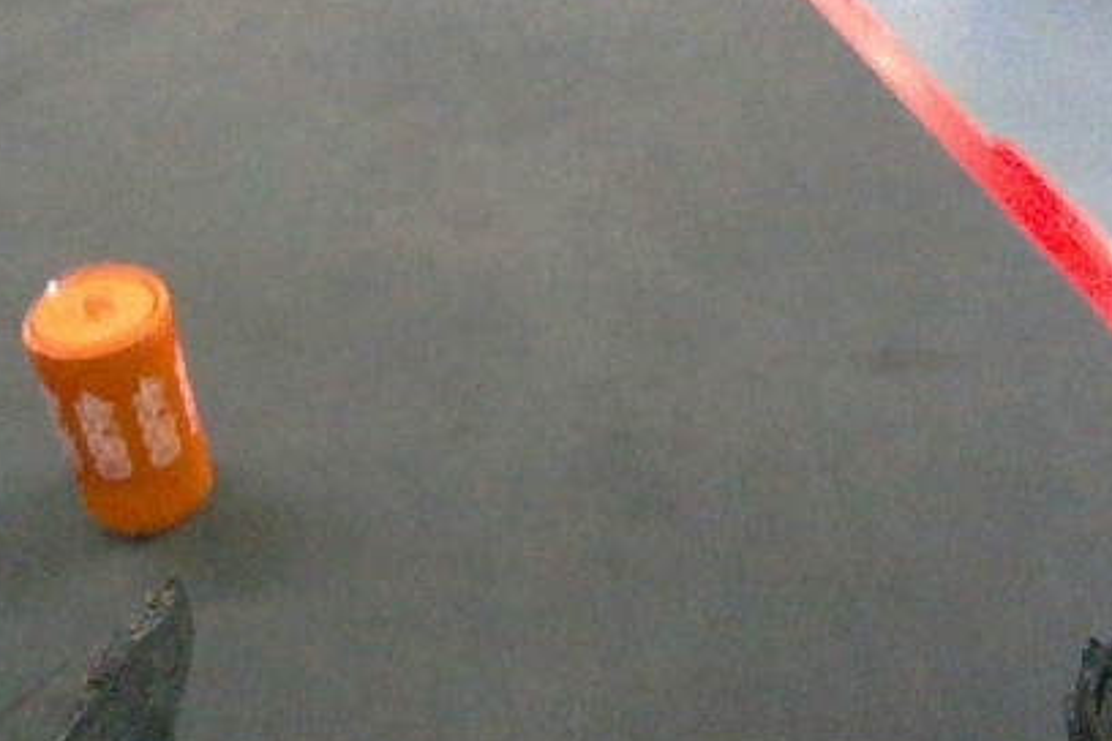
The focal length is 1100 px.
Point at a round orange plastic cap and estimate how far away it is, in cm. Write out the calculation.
Position in the image: (102, 309)
Endpoints: (31, 311), (167, 311)
Size in pixels = 167 - 31 = 136 px
Real size ~ 4.2 cm
Distance from the camera = focal length * real size / size in pixels = 1100 * 4.2 / 136 = 34.0 cm
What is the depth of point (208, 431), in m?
0.411
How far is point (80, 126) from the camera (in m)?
0.630
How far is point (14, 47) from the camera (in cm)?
72.8
